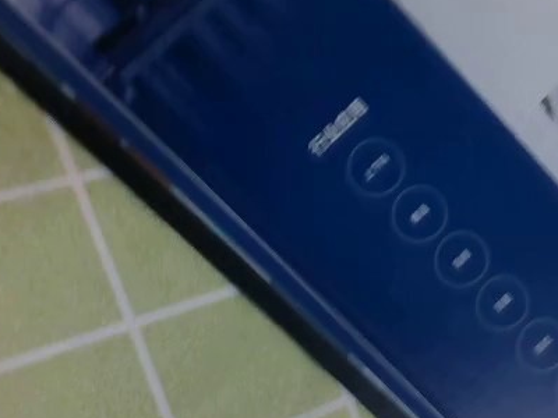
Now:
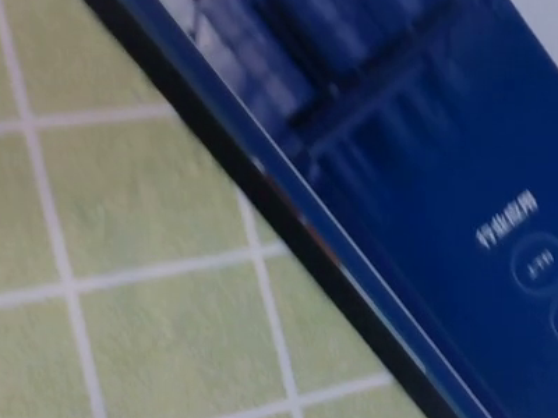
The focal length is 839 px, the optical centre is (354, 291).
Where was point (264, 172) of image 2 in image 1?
[74, 97]
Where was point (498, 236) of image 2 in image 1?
[330, 143]
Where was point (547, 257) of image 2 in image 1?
[385, 159]
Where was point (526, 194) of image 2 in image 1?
[356, 103]
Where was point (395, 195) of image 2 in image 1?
[219, 107]
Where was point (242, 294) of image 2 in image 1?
[64, 223]
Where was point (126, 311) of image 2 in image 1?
out of view
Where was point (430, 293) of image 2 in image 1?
[266, 206]
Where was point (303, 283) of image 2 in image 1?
[131, 207]
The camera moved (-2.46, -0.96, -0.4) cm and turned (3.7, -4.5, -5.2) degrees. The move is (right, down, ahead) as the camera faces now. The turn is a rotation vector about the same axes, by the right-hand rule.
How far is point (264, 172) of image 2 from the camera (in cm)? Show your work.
Same point in image 1: (74, 97)
Lens distortion: small
Corrected for the turn = (74, 97) rotated by (-3.7, 4.5, 5.2) degrees = (164, 136)
Shift in x = 164 − 264 = -100 px
Pixels from centre = 164 − 354 = -190 px
Depth = (focal length × move right − pixels from centre × move ahead) ÷ shift = (839 × (-2.46) − (-190) × (-0.4)) ÷ (-100) = (-2063.94 − 76) ÷ (-100) = -2139.94 ÷ (-100) = 21.4 cm
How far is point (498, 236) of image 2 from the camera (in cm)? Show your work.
Same point in image 1: (330, 143)
Lens distortion: small
Corrected for the turn = (330, 143) rotated by (-3.7, 4.5, 5.2) degrees = (407, 200)
Shift in x = 407 − 498 = -91 px
Pixels from centre = 407 − 354 = 53 px
Depth = (focal length × move right − pixels from centre × move ahead) ÷ shift = (839 × (-2.46) − 53 × (-0.4)) ÷ (-91) = (-2063.94 − (-21.2)) ÷ (-91) = -2042.74 ÷ (-91) = 22.4 cm
